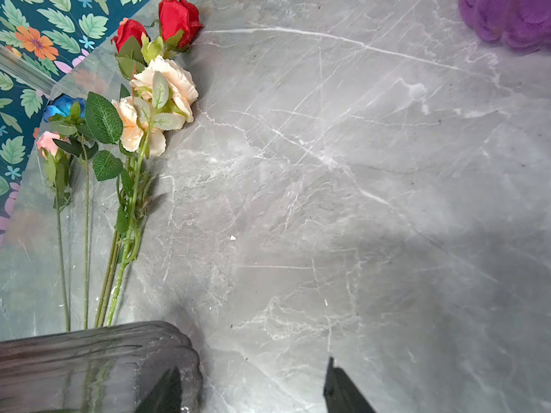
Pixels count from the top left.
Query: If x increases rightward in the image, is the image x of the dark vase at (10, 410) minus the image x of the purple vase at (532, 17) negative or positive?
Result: negative
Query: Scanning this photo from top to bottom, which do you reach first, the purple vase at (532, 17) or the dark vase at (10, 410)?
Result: the purple vase
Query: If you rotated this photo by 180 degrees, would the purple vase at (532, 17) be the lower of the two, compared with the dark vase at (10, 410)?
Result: yes
